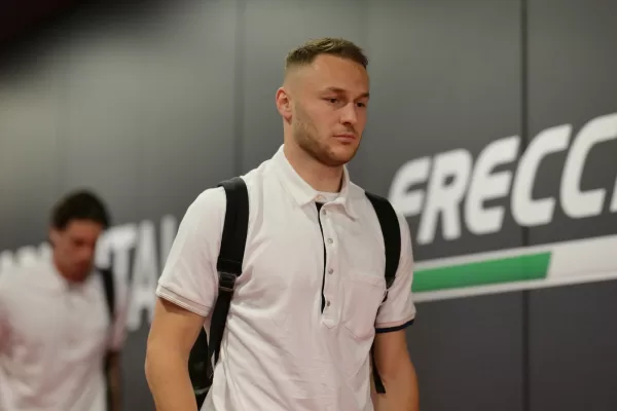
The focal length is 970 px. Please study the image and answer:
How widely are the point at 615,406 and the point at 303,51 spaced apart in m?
1.53

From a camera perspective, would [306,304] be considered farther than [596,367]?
No

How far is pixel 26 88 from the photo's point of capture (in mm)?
6586

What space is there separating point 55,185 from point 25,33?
1.13m

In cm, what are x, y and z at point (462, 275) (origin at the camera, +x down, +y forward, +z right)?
(26, 356, 57)

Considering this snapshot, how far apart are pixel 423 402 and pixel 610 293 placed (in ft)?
3.09

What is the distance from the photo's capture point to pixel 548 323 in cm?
324

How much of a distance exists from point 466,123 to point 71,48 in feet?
11.1

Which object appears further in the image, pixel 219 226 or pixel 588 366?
pixel 588 366

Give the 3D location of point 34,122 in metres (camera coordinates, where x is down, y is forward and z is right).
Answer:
(-0.56, 6.51, -1.84)

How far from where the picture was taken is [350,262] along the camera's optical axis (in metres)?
2.29

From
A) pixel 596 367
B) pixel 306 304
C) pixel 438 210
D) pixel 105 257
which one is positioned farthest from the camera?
pixel 105 257

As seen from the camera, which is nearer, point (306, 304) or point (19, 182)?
point (306, 304)

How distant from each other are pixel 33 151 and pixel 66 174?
0.51m

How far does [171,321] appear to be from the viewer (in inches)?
85.8

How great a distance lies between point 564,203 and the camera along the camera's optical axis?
3.21 meters

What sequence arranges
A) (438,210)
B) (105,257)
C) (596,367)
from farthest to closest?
(105,257), (438,210), (596,367)

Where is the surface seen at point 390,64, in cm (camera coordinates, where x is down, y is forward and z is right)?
(-58, 397, 34)

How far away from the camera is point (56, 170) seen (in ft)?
20.6

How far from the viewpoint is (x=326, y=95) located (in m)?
2.32

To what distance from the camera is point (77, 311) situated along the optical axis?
404 centimetres

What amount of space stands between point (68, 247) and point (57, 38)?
8.53 feet

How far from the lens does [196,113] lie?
5.15 meters
